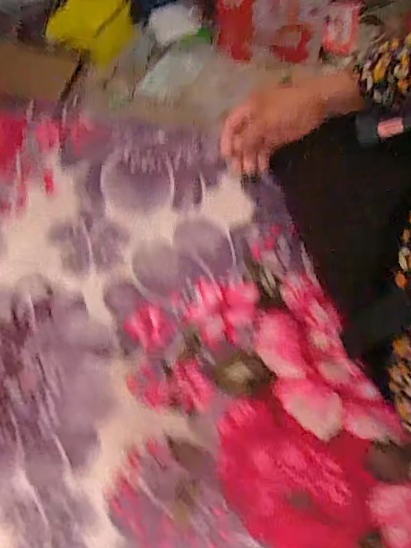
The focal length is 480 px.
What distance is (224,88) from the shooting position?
1081 mm

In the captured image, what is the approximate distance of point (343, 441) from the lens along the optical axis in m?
0.518

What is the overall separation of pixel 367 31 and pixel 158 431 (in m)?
0.967

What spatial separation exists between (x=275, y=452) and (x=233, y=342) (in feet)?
0.383

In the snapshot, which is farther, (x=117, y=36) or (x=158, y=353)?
(x=117, y=36)

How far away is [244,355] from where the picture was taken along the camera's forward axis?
545 millimetres

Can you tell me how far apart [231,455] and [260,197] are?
274mm

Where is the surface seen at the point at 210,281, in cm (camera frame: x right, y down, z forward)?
(0.7, 0.6, 56.1)

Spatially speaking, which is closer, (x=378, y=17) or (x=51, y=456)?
(x=51, y=456)

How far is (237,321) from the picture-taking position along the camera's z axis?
54.9 cm

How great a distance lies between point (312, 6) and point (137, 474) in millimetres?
918

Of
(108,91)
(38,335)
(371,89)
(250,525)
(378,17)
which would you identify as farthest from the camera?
(108,91)

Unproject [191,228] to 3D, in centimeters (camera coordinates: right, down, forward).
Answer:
(-1.6, -5.7, 57.3)

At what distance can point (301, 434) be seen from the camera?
1.717 feet

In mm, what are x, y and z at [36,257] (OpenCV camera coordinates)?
(-199, -23, 579)

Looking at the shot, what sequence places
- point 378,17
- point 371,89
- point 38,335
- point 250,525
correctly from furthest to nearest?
point 378,17, point 38,335, point 250,525, point 371,89

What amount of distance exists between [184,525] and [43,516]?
13.5 centimetres

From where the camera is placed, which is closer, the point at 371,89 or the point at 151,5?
the point at 371,89

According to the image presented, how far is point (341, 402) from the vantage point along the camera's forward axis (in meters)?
0.516

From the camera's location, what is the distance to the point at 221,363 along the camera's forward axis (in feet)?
1.790

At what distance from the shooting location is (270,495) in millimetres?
512

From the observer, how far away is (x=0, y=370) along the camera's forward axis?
551 mm
